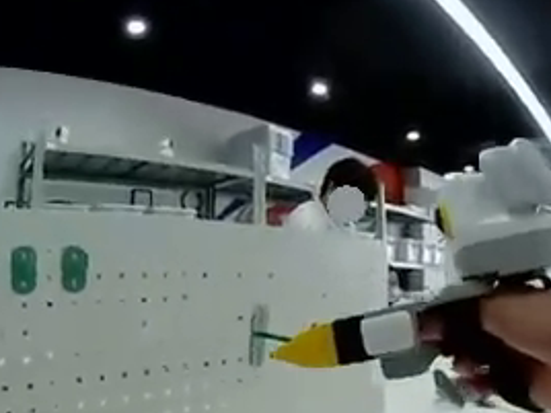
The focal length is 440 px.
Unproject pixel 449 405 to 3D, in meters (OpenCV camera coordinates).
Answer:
(0.430, 0.465, 0.914)

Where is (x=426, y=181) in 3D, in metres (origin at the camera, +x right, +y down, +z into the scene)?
(1.892, -0.371, 5.295)

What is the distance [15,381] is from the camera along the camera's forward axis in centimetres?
32.9

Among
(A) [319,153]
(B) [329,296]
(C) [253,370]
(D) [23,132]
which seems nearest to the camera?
(C) [253,370]

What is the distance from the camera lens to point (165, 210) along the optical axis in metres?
2.525

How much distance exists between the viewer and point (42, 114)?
264.5 cm

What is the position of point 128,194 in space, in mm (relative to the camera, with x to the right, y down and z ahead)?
(-1046, -120, 3011)

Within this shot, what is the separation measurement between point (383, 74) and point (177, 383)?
3858 millimetres

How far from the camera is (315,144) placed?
4.518 m

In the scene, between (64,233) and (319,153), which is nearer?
(64,233)

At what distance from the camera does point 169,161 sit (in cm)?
267.1

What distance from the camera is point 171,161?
2677 mm

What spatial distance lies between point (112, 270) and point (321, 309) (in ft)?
1.044

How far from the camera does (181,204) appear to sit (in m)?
3.311

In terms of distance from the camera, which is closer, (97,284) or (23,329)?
(23,329)

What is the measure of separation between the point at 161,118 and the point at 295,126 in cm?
146.1

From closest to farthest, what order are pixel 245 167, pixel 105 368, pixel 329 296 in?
pixel 105 368, pixel 329 296, pixel 245 167

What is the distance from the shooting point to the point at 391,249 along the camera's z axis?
13.663 ft

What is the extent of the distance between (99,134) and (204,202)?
991mm

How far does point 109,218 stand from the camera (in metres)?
0.425

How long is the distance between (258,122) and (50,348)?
147.02 inches

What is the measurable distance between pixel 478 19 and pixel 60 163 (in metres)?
2.577
